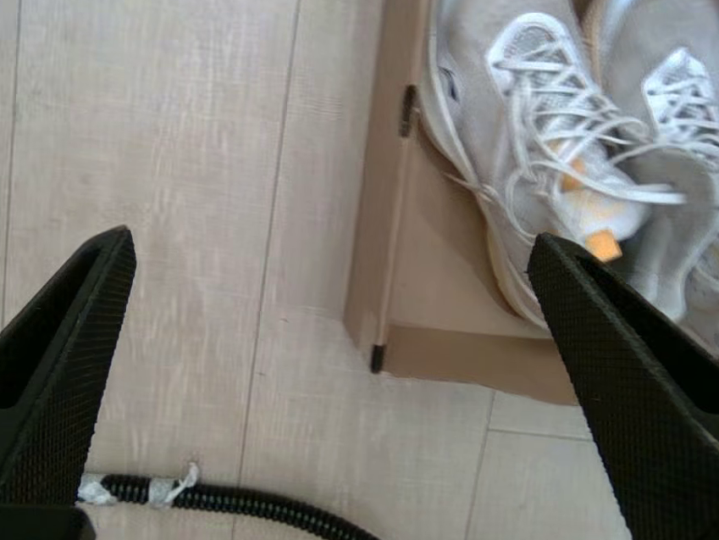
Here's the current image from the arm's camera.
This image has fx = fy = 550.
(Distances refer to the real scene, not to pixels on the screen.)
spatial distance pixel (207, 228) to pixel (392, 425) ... 23 centimeters
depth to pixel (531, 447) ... 50 centimeters
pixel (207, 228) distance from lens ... 43 centimeters
